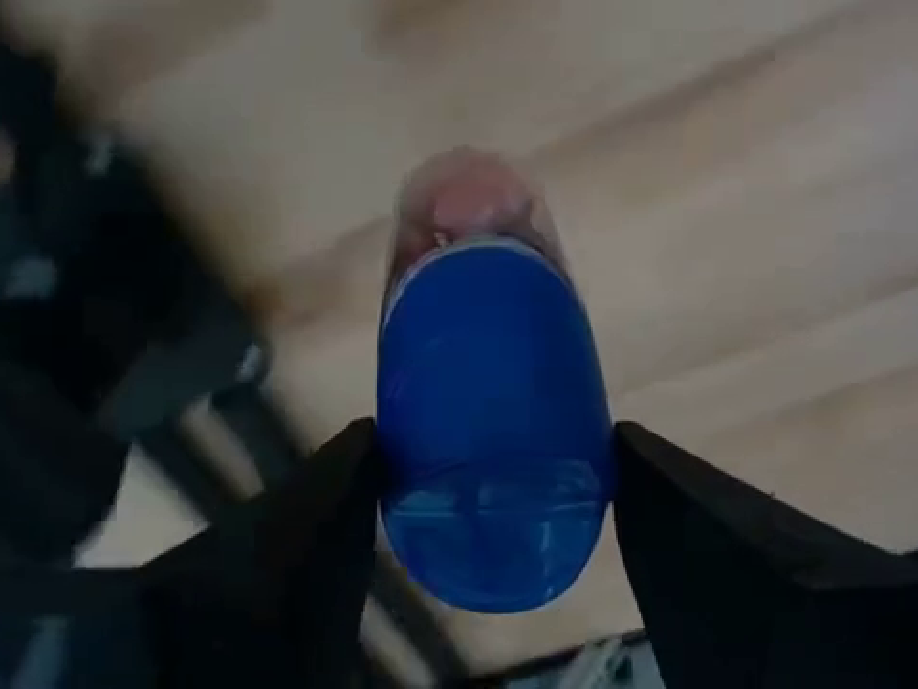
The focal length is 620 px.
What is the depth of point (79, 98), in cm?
25.1
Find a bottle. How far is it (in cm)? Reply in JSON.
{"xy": [496, 422], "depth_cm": 9.2}
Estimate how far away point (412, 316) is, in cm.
10.4
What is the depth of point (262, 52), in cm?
24.3
